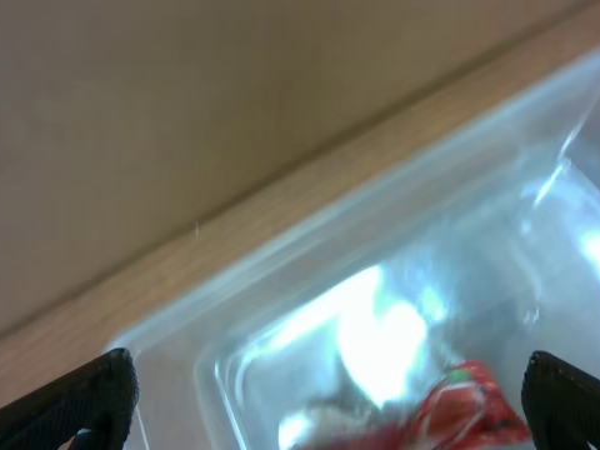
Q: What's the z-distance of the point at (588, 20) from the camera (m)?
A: Depth: 0.310 metres.
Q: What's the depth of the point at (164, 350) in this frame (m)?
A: That's 0.222 metres.
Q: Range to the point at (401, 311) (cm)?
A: It's 27.4 centimetres away.
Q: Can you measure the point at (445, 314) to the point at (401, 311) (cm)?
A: Approximately 2.9 centimetres.
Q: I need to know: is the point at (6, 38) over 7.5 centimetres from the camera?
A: yes
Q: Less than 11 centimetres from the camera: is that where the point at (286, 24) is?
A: no
